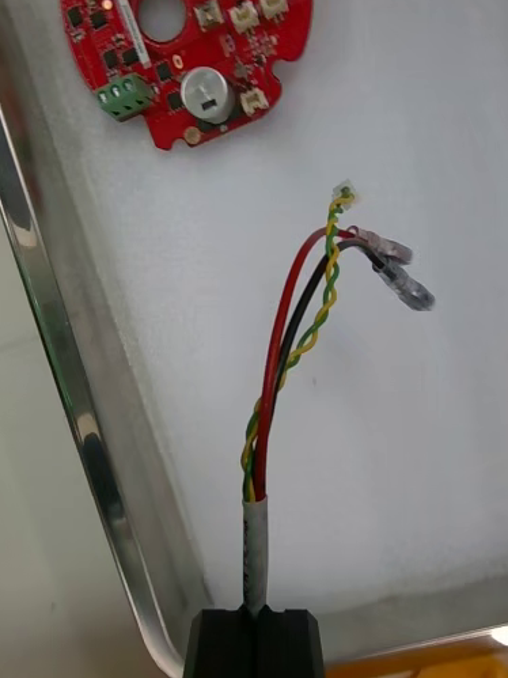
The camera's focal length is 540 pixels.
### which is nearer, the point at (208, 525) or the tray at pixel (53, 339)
tray at pixel (53, 339)

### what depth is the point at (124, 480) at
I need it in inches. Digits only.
8.0

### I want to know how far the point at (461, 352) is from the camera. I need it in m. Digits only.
0.217

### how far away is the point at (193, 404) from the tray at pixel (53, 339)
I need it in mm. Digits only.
62

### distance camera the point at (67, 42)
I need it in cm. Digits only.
20.4

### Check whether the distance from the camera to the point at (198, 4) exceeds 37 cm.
nope

